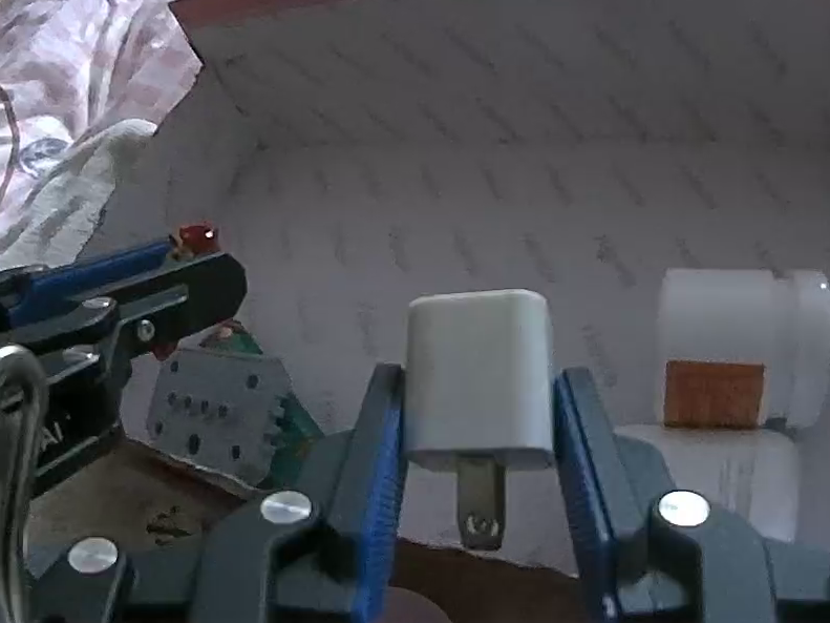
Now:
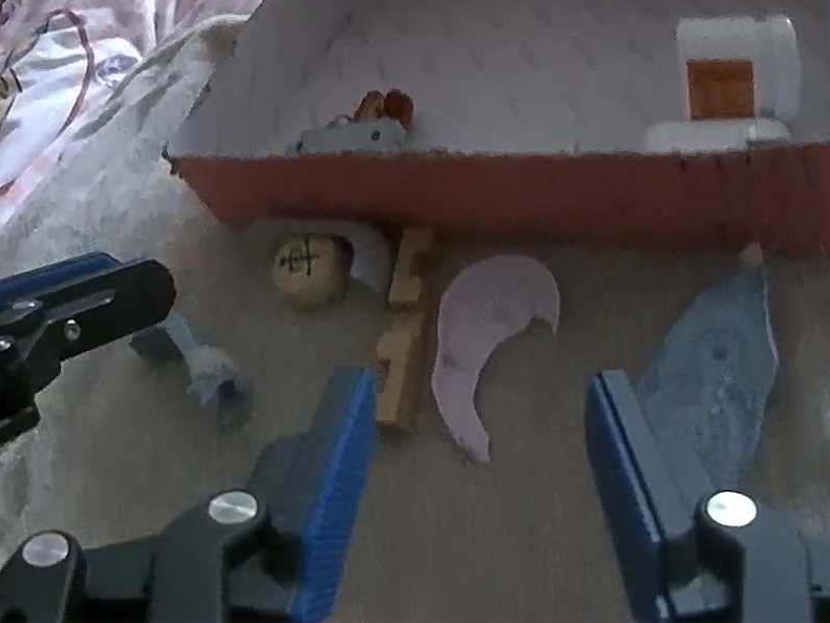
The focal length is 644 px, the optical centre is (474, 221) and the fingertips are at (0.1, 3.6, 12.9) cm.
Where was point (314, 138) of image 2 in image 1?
[188, 359]
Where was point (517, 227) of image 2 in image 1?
[420, 555]
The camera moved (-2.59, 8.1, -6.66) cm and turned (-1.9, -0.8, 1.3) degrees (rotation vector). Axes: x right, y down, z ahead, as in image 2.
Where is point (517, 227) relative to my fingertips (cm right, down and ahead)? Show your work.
In image 1: (420, 555)
Lens distortion: too large to triangulate
Depth by eye ≈ 22.0 cm
Right of the camera = (x − centre x) × depth / focal length = (517 − 474) × 22.0 / 644 = 1.5 cm
Down from the camera = (y − centre y) × depth / focal length = (227 − 221) × 22.0 / 644 = 0.2 cm
Offset = (right, down, depth) − fingertips = (1.5, 0.2, 22.0) − (0.1, 3.6, 12.9) = (1.4, -3.4, 9.1) cm
If I closed now, would that point be between the fingertips? no
